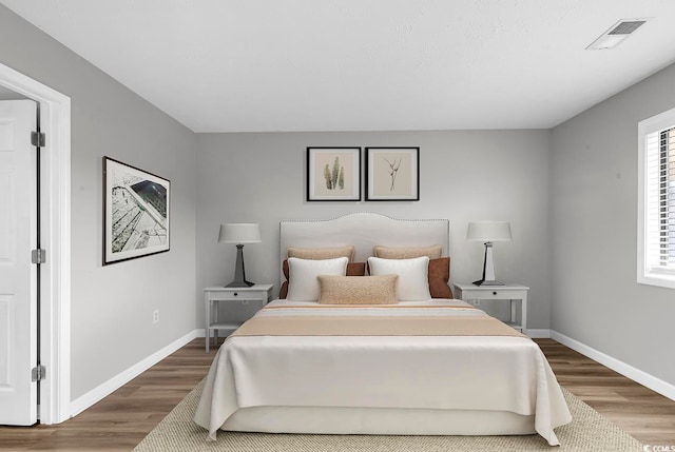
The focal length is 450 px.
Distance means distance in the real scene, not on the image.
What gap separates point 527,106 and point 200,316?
13.9 ft

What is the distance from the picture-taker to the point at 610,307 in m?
4.06

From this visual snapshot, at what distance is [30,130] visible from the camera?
9.27ft

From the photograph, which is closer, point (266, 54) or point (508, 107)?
point (266, 54)

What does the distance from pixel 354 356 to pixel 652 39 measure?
107 inches

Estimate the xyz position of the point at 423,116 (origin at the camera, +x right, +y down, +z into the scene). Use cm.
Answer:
(89, -113, 464)

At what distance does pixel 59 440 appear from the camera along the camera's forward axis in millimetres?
2654

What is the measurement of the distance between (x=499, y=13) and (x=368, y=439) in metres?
2.57

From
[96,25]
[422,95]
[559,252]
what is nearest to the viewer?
[96,25]

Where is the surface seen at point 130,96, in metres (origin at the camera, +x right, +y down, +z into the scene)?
(-1.76, -1.10, 3.82)

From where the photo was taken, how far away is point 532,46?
2.91 meters

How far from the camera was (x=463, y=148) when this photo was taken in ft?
17.2

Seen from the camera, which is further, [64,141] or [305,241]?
[305,241]

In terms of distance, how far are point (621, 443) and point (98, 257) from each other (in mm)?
3640

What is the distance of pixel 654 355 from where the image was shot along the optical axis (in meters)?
3.46

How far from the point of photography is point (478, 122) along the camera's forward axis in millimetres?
4922

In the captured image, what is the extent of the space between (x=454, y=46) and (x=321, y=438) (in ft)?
8.53

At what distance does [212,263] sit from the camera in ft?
17.6

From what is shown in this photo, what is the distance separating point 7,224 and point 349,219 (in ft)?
10.7

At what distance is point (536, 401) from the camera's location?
8.63ft

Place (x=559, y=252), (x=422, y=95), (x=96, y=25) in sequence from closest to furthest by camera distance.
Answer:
1. (x=96, y=25)
2. (x=422, y=95)
3. (x=559, y=252)

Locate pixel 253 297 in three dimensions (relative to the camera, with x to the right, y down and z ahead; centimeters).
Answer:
(-89, 76, 477)

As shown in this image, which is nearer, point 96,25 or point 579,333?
point 96,25
